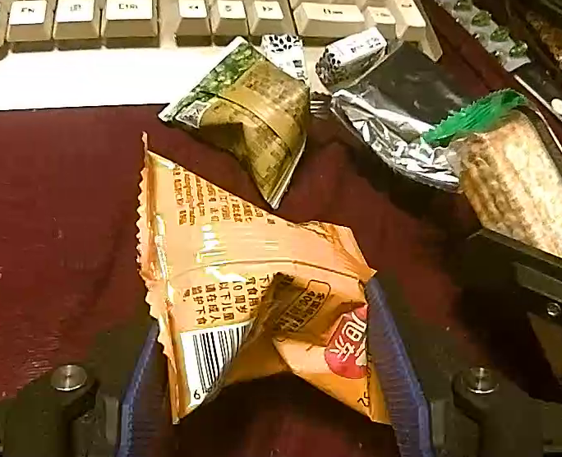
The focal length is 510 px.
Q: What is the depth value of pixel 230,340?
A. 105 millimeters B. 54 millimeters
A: A
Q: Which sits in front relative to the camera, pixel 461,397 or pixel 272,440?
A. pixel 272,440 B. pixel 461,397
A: B
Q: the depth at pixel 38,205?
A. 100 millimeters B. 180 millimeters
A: B
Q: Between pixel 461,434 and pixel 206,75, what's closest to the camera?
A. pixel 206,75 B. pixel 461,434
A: B
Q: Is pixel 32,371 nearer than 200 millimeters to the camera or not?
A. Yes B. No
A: A
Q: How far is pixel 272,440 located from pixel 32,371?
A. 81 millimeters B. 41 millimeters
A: A
